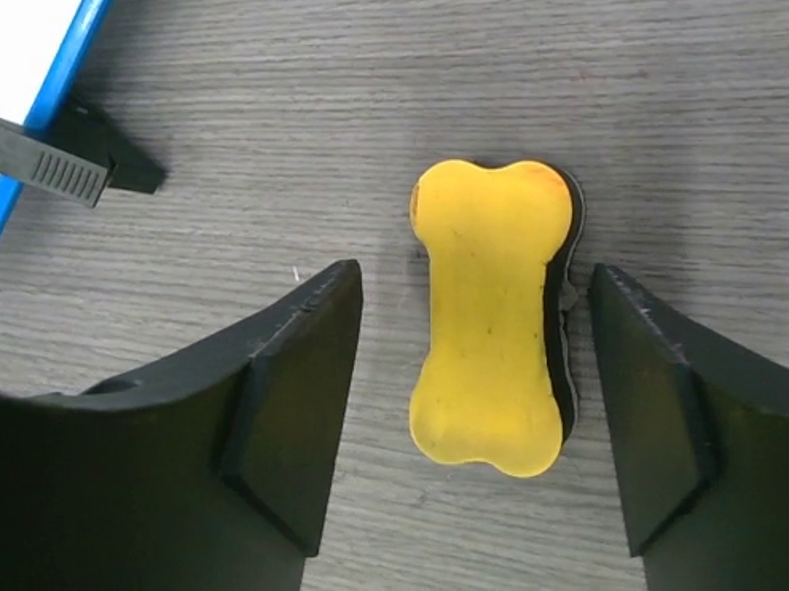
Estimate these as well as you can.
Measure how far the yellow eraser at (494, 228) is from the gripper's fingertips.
The yellow eraser at (494, 228) is 0.017 meters away.
